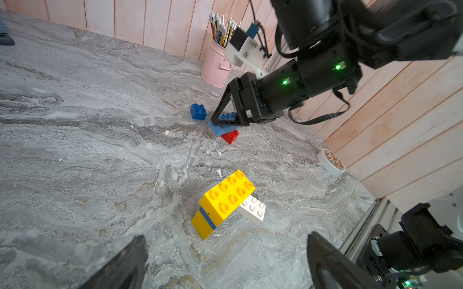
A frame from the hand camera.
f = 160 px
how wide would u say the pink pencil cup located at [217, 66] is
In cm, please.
Something like 8.8 centimetres.
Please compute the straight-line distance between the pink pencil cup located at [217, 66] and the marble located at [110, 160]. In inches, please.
That's roughly 15.3 inches.
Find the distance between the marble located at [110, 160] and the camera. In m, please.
That's 0.243 metres.
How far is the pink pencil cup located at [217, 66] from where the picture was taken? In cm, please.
That's 50.0 centimetres.
